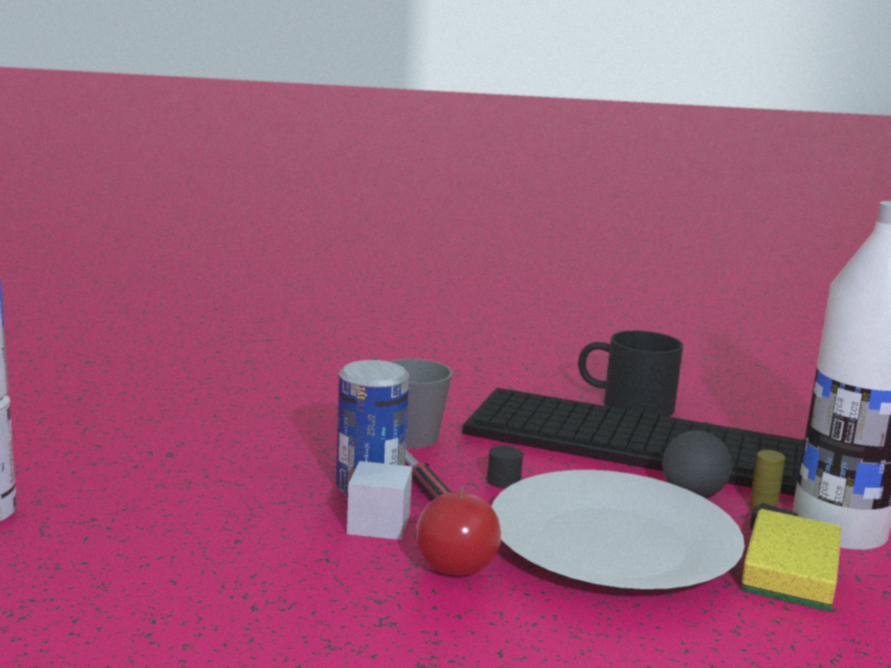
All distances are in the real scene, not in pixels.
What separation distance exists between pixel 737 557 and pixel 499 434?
1.092 ft

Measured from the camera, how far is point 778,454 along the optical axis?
1.047 metres

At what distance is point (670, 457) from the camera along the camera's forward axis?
106.1 cm

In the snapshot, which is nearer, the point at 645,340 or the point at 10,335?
the point at 645,340

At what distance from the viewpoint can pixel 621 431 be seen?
1.190 metres

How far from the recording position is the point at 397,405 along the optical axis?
3.308 ft

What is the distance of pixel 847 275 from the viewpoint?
3.141 feet

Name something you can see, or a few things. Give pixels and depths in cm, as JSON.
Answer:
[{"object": "block", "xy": [379, 500], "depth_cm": 95.4}, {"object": "can", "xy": [371, 417], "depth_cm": 100.1}]

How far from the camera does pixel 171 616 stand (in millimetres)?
827

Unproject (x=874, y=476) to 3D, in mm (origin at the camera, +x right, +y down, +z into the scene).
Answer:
(384, 127, 973)

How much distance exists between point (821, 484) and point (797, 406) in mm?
368

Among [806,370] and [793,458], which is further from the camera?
[806,370]

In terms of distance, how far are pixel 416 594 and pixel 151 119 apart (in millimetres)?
3098

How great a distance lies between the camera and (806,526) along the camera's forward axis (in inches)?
38.19

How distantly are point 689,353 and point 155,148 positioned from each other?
78.81 inches

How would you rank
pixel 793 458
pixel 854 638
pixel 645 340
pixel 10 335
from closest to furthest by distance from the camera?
1. pixel 854 638
2. pixel 793 458
3. pixel 645 340
4. pixel 10 335

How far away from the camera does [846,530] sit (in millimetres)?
991

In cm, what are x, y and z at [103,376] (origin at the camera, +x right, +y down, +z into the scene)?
(-41.3, 5.1, 131.1)
